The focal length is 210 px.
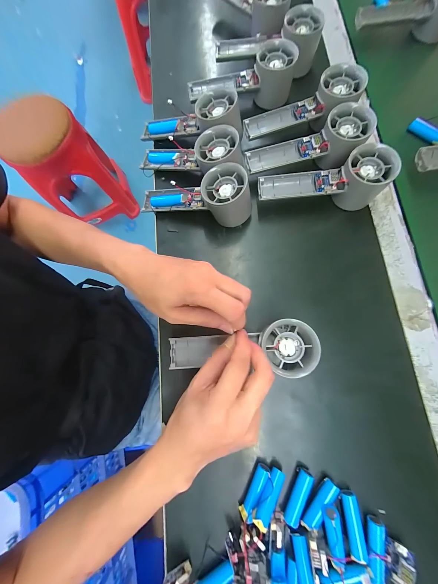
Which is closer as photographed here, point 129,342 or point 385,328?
point 385,328

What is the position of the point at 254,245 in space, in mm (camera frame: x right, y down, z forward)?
(51, -67, 306)

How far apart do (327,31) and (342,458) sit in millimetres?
661

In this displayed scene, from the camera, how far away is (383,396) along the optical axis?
250 millimetres

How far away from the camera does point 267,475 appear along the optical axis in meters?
0.23

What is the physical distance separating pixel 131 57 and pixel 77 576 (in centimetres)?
168.8

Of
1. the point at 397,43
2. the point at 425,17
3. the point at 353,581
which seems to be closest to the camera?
the point at 353,581

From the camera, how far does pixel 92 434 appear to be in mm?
341

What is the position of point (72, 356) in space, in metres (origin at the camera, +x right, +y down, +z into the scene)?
(-0.211, 0.092, 0.305)

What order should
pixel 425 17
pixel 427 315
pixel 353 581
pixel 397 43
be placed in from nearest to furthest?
pixel 353 581, pixel 427 315, pixel 425 17, pixel 397 43

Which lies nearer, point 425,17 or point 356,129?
point 356,129

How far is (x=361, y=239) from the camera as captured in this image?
0.957 ft

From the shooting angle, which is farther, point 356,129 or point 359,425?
point 356,129

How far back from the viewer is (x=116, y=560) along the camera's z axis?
50.3 cm

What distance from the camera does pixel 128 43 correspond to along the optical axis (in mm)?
1000

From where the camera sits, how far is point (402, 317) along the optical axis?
0.864ft

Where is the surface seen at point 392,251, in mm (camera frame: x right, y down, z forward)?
(230, -54, 282)

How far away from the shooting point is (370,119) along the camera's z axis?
0.858ft

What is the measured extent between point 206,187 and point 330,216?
0.18 meters

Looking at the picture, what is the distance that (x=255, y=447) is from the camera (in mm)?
246

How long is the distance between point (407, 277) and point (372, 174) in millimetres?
136

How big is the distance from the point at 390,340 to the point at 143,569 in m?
1.10

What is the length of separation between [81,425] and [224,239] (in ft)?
1.15
